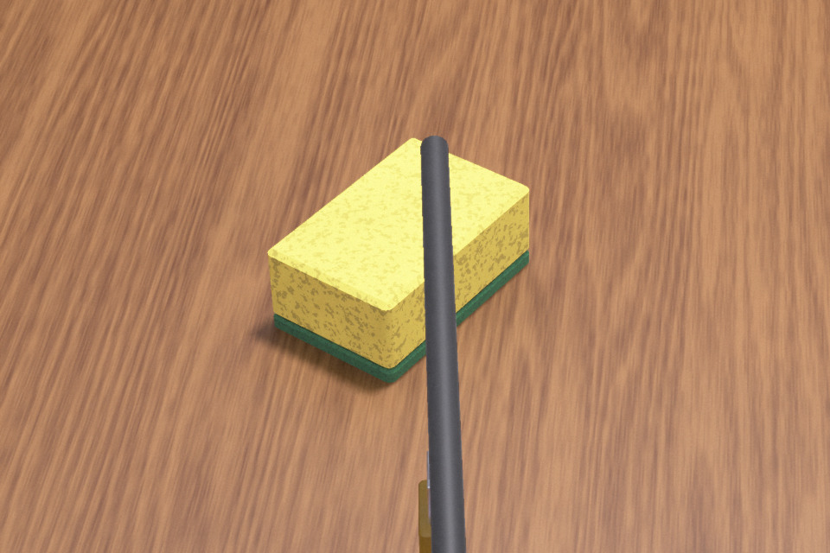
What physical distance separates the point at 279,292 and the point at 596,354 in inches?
4.58

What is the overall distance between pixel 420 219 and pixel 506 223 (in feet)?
0.11

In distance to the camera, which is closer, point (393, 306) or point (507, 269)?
point (393, 306)

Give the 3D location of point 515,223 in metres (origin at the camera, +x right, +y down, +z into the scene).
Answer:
(0.037, -0.020, 0.827)

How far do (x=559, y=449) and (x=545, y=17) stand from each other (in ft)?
0.89

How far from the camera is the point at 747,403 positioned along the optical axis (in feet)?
2.58

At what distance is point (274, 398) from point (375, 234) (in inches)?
2.72

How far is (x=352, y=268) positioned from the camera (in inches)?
31.17

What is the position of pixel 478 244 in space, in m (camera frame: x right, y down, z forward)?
(0.023, -0.011, 0.810)

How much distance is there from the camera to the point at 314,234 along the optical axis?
807mm

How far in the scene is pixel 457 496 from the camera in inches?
18.89

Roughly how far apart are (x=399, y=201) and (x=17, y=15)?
0.26 metres

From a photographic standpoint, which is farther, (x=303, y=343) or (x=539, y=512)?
(x=303, y=343)

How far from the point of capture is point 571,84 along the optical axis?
939mm

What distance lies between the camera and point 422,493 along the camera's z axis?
51.7 centimetres

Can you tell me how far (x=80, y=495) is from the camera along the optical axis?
761 millimetres

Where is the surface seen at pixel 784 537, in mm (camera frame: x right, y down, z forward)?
(121, 85, 735)

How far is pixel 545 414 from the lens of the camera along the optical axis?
2.573 feet

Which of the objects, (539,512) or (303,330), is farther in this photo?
(303,330)

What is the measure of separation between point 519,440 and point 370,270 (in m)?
0.08

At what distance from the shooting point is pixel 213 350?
81.6 cm
